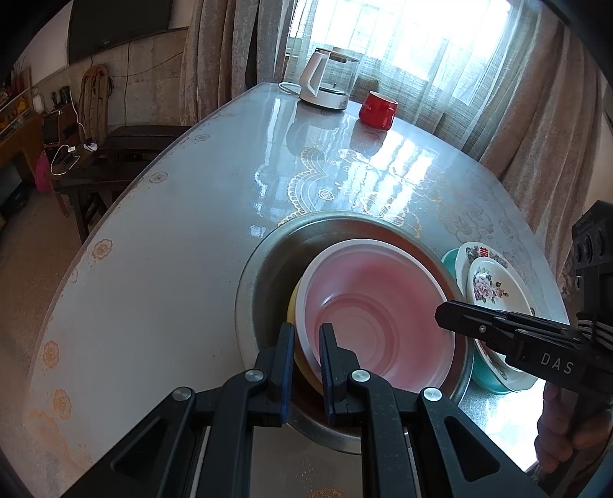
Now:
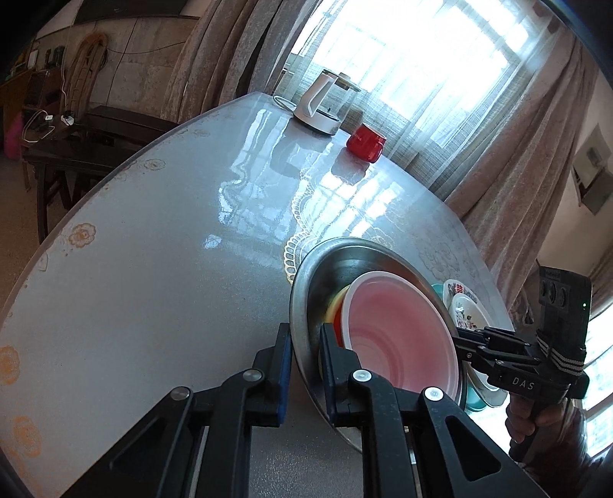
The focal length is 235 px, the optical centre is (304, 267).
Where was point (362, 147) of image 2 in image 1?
[374, 116]
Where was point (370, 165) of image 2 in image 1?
[387, 133]
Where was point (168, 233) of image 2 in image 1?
[169, 234]
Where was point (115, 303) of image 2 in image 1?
[128, 296]
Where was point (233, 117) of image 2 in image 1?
[234, 114]
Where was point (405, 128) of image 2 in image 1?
[424, 90]
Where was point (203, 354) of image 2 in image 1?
[193, 330]
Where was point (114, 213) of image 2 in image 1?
[127, 226]
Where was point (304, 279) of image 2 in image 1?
[259, 258]
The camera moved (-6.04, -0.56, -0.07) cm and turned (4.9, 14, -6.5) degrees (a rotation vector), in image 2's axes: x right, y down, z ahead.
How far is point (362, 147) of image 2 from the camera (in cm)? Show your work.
Match in image 1: (374, 116)
Lens distortion: too large to triangulate
Depth ≈ 52.5 cm
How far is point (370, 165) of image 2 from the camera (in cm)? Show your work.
Match in image 1: (387, 133)
Lens distortion: too large to triangulate
Depth ≈ 56.4 cm
